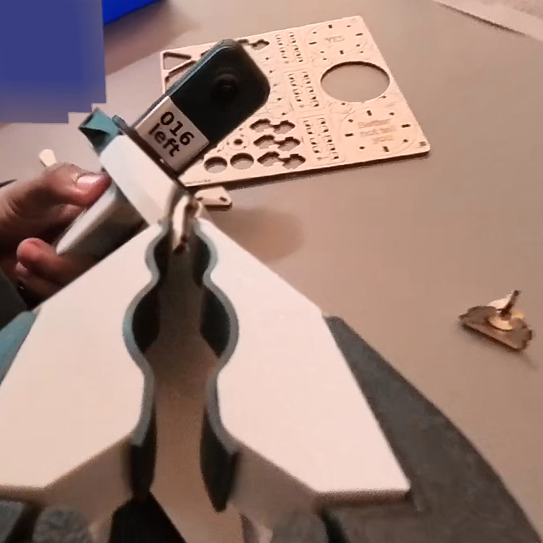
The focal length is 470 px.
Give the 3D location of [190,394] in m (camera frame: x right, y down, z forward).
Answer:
(-0.048, 0.068, 0.260)

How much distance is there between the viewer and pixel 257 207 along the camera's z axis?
1.101ft

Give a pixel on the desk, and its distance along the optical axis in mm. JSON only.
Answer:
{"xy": [413, 281], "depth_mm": 303}

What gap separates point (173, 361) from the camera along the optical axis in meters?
0.271

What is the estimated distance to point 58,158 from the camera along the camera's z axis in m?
0.362

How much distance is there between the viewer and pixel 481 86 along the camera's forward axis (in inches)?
15.74

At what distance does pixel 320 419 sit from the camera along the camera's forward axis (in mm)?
76

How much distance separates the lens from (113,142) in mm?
190

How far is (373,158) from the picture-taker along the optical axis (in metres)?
0.354

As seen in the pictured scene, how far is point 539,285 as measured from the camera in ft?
0.992
